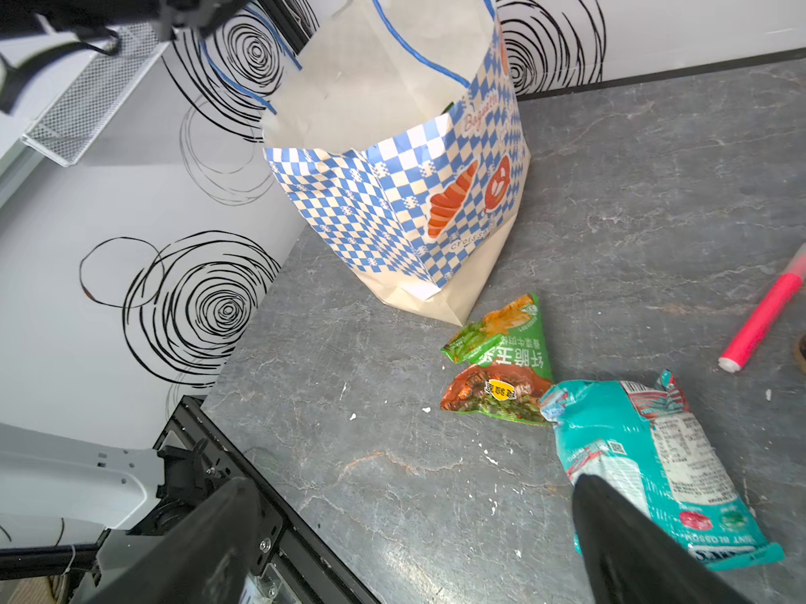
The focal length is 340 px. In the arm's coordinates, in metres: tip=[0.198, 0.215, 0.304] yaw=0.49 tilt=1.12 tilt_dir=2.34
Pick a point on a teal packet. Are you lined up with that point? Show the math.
Teal packet: at (631, 437)
Where the gripper would land if lowered vertically: (569, 522)
Offset right in the image: about 0.068 m
Offset up in the image: about 0.052 m
Image right, in the arm's axes = (cos(yaw), sin(yaw)) = (cos(0.49), sin(0.49)) = (0.882, 0.471)
Image up, in the arm's axes = (-sin(yaw), cos(yaw)) = (-0.471, 0.882)
Move = offset right * image right + offset up * image up = 0.068 * (0.882, 0.471) + 0.052 * (-0.471, 0.882) = (0.035, 0.078) m
Goal = tip + move = (0.198, 0.215) + (0.035, 0.078) = (0.233, 0.293) m
Distance to move = sqrt(0.035^2 + 0.078^2) = 0.085 m
Lined up (within 0.02 m)? 0.085 >= 0.02, so no
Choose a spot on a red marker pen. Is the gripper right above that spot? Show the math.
Red marker pen: at (735, 357)
Where the gripper would land if lowered vertically: (569, 522)
Offset right in the image: about 0.164 m
Offset up in the image: about 0.111 m
Image right, in the arm's axes = (cos(yaw), sin(yaw)) = (cos(0.49), sin(0.49)) = (0.882, 0.471)
Image up, in the arm's axes = (-sin(yaw), cos(yaw)) = (-0.471, 0.882)
Move = offset right * image right + offset up * image up = 0.164 * (0.882, 0.471) + 0.111 * (-0.471, 0.882) = (0.092, 0.175) m
Goal = tip + move = (0.198, 0.215) + (0.092, 0.175) = (0.290, 0.390) m
Distance to move = sqrt(0.092^2 + 0.175^2) = 0.198 m
Lined up (within 0.02 m)? 0.198 >= 0.02, so no
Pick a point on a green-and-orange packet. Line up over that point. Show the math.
Green-and-orange packet: at (507, 378)
Where the gripper would land if lowered vertically: (569, 522)
Offset right in the image: about -0.024 m
Offset up in the image: about 0.115 m
Image right, in the arm's axes = (cos(yaw), sin(yaw)) = (cos(0.49), sin(0.49)) = (0.882, 0.471)
Image up, in the arm's axes = (-sin(yaw), cos(yaw)) = (-0.471, 0.882)
Move = offset right * image right + offset up * image up = -0.024 * (0.882, 0.471) + 0.115 * (-0.471, 0.882) = (-0.075, 0.090) m
Goal = tip + move = (0.198, 0.215) + (-0.075, 0.090) = (0.123, 0.305) m
Distance to move = sqrt((-0.075)^2 + 0.090^2) = 0.117 m
Already lined up (within 0.02 m)? 0.117 >= 0.02, so no
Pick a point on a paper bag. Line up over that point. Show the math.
Paper bag: at (396, 143)
Where the gripper would land if lowered vertically: (569, 522)
Offset right in the image: about -0.033 m
Offset up in the image: about 0.221 m
Image right, in the arm's axes = (cos(yaw), sin(yaw)) = (cos(0.49), sin(0.49)) = (0.882, 0.471)
Image up, in the arm's axes = (-sin(yaw), cos(yaw)) = (-0.471, 0.882)
Move = offset right * image right + offset up * image up = -0.033 * (0.882, 0.471) + 0.221 * (-0.471, 0.882) = (-0.133, 0.179) m
Goal = tip + move = (0.198, 0.215) + (-0.133, 0.179) = (0.065, 0.394) m
Distance to move = sqrt((-0.133)^2 + 0.179^2) = 0.223 m
Already lined up (within 0.02 m)? 0.223 >= 0.02, so no
